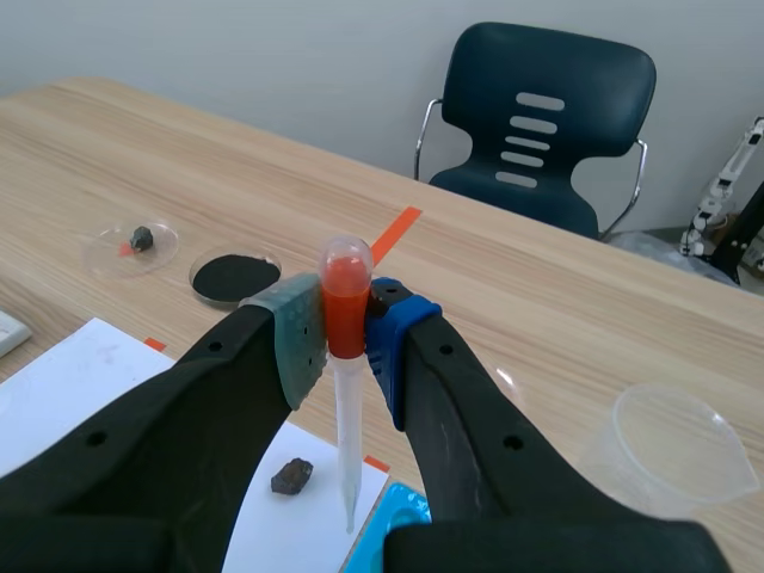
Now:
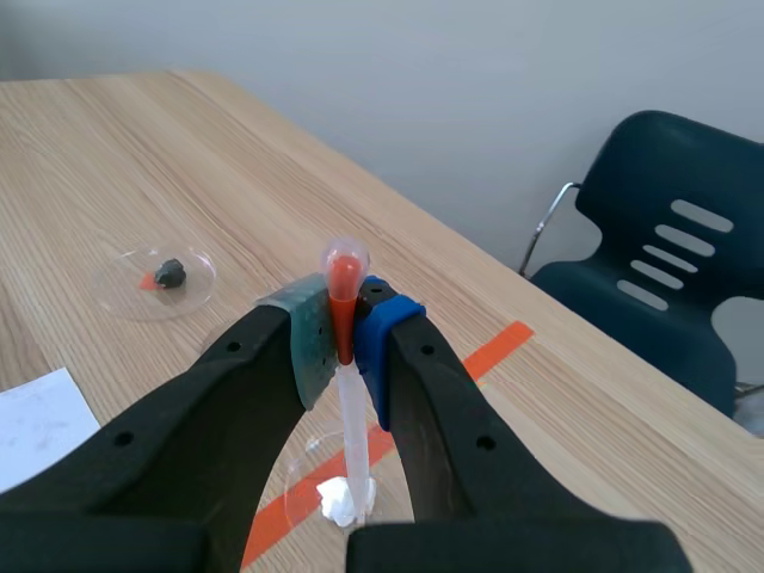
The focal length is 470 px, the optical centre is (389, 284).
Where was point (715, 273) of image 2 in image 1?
[563, 145]
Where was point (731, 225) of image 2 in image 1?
[562, 103]
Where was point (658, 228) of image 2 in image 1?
[512, 120]
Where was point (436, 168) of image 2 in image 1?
[318, 116]
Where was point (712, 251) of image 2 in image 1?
[555, 128]
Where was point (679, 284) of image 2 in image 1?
[540, 162]
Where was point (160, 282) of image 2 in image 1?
[136, 246]
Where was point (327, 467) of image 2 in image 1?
hidden
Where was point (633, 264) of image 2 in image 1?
[502, 156]
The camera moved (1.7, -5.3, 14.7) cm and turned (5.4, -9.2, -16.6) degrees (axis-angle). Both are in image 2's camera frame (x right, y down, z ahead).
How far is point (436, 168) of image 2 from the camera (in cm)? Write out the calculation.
Same point in image 1: (318, 116)
Lens distortion: small
Corrected for the turn = (318, 116) rotated by (-5.4, 9.2, 16.6) degrees = (437, 162)
Parallax in y = 162 − 168 = -6 px, too small to triangulate
Depth ≈ 106.8 cm
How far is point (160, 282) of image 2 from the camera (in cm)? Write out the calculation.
Same point in image 1: (136, 246)
Lens distortion: small
Corrected for the turn = (136, 246) rotated by (-5.4, 9.2, 16.6) degrees = (240, 236)
Parallax in x = 240 − 160 = 80 px
Pixels from centre = 240 − 389 = -149 px
Depth = (focal length × move right − pixels from centre × move ahead) ÷ parallax = (470 × 1.7 − (-149) × 14.7) ÷ 80 = (799 − (-2190.3)) ÷ 80 = 2989.3 ÷ 80 = 37.4 cm
